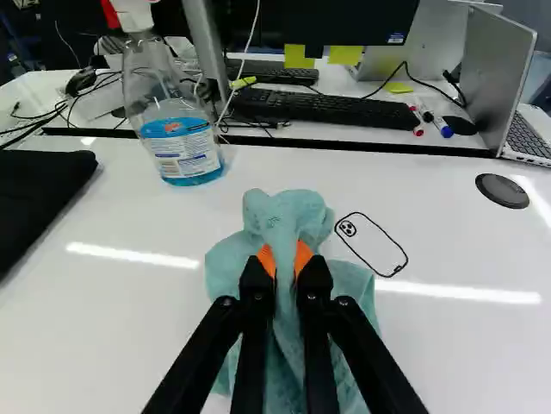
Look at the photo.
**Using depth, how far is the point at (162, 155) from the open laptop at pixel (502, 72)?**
61.8 centimetres.

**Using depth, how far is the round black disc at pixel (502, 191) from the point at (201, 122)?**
52.5 centimetres.

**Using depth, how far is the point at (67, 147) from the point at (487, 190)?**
84.0 centimetres.

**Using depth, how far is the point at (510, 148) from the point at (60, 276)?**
79.4 centimetres.

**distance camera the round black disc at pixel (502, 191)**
36.2 centimetres.

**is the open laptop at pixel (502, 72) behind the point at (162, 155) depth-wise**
Yes.

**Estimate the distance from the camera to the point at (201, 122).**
29.6 centimetres.

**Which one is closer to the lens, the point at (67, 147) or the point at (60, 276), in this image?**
The point at (60, 276).

